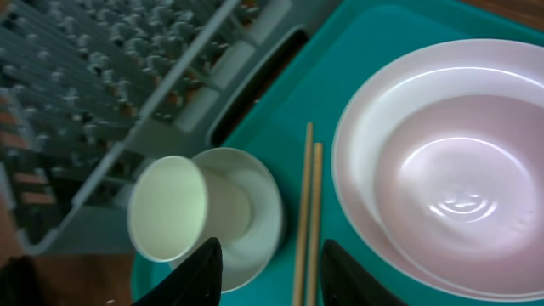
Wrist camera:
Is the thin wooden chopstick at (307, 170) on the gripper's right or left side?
right
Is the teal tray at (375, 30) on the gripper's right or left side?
right
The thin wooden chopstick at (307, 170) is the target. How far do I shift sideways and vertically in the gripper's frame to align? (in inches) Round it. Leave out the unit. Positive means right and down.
(1, 2)
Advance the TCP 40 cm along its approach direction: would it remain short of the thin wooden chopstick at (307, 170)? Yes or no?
no
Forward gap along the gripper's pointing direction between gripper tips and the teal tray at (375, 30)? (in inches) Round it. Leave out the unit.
9
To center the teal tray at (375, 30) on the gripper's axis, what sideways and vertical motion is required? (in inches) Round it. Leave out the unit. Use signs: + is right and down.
(4, -3)
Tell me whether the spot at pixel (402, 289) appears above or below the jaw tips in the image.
below
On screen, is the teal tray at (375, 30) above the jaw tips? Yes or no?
yes
